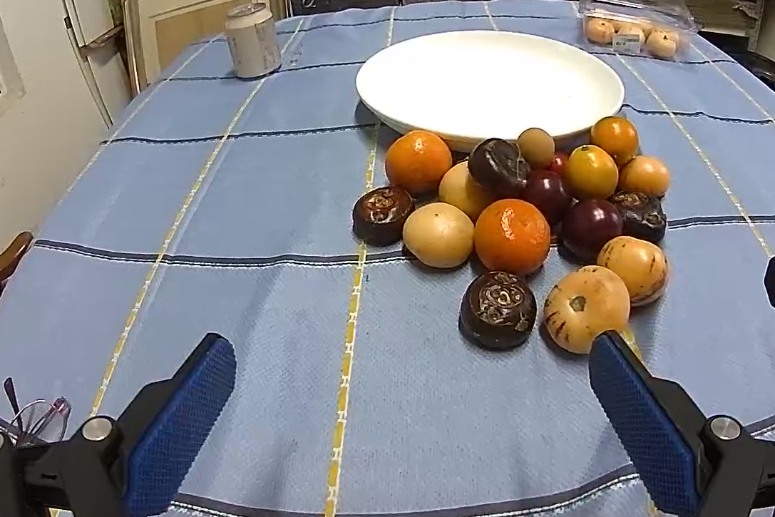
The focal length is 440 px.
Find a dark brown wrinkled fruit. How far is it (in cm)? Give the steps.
Location: (496, 165)
Endpoints: (470, 157), (528, 176)
Span in pixels = √((528 − 470)² + (176 − 157)²) = 61 px
Physical span ≈ 3.8 cm
Distance = focal length × physical span / span in pixels = 440 × 3.8 / 61 = 27.4 cm
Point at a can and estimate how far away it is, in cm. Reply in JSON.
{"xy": [251, 30], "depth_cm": 48.4}
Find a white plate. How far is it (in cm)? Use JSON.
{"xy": [468, 88], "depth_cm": 44.4}
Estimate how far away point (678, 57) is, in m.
0.525
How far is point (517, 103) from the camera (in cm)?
41.2
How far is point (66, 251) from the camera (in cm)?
29.0
